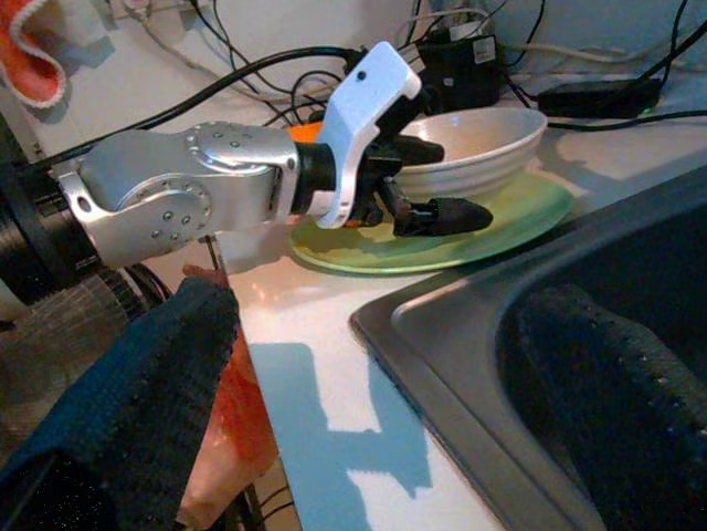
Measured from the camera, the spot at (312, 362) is 271 mm away.
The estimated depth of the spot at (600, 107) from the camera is 540 mm.
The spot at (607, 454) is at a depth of 73 mm.
